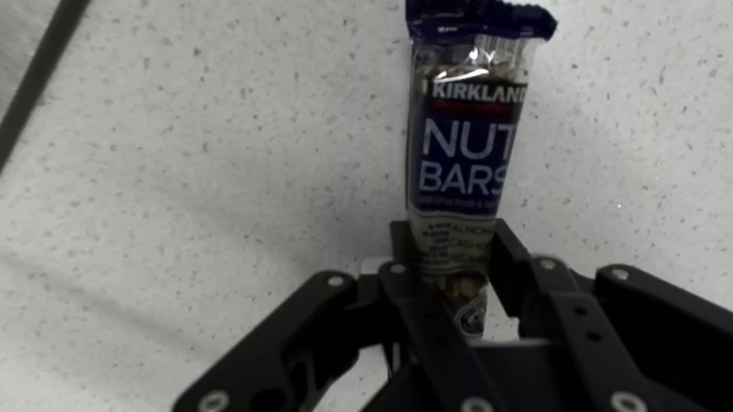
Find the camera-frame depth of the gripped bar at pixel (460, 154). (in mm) 131 mm.
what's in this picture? a black gripper is around a kirkland nut bar in a blue and clear wrapper, over a white speckled surface.
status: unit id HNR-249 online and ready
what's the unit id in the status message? HNR-249
